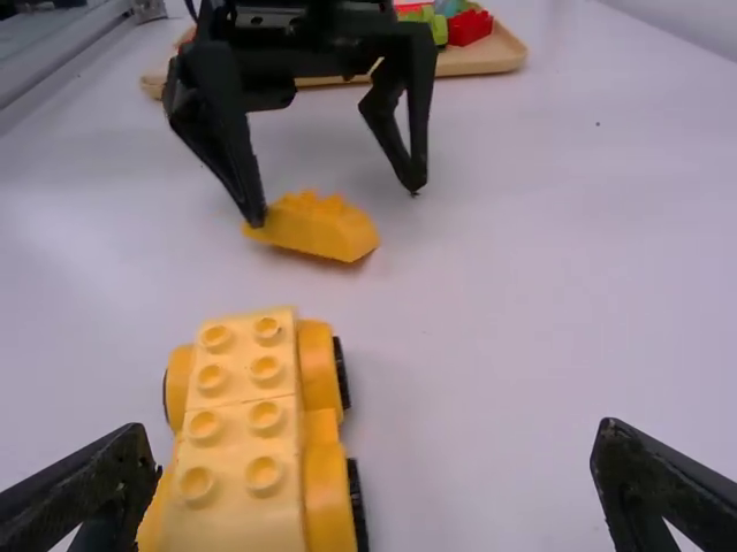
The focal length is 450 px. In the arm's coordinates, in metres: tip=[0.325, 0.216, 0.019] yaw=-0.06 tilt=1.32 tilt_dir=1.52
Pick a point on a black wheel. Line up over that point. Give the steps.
Black wheel: pixel (357, 499)
Spot straight below the gripper: (379, 518)
Error right in the image: about -0.005 m
Error up in the image: about 0.004 m
Image right, in the arm's axes = (cos(yaw), sin(yaw)) = (cos(-0.06), sin(-0.06)) = (0.998, -0.060)
Image up, in the arm's axes = (-sin(yaw), cos(yaw)) = (0.060, 0.998)
Move = error right * image right + error up * image up = -0.005 * (0.998, -0.060) + 0.004 * (0.060, 0.998) = (-0.005, 0.004) m
Goal = tip + move = (0.325, 0.216) + (-0.005, 0.004) = (0.320, 0.220) m
Distance to move = sqrt((-0.005)^2 + 0.004^2) = 0.006 m
Lined up before the move (within 0.02 m)? 0.006 < 0.02, so yes
